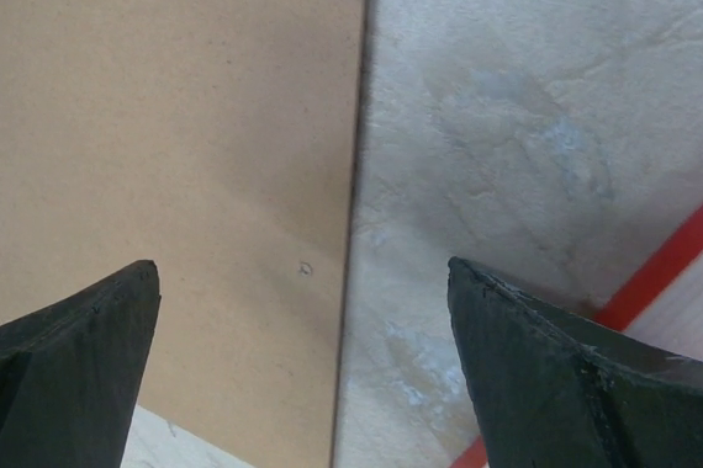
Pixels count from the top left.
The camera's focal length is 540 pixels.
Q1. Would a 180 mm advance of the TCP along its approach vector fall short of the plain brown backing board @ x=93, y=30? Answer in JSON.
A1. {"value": false}

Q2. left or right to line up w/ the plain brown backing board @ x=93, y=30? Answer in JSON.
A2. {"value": "left"}

